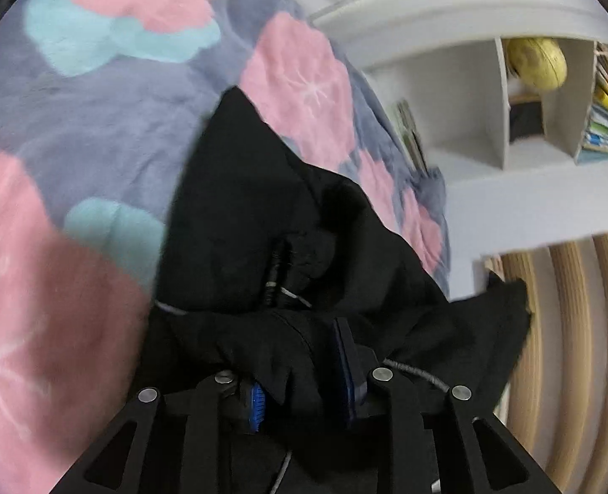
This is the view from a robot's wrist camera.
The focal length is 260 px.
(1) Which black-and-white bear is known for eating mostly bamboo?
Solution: The giant panda
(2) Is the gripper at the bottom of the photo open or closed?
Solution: The gripper looks open, with its two fingers apart.
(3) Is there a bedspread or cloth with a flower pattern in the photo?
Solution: Yes, there is
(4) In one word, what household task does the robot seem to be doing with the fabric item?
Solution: Folding
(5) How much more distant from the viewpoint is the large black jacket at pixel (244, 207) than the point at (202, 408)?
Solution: 100 mm
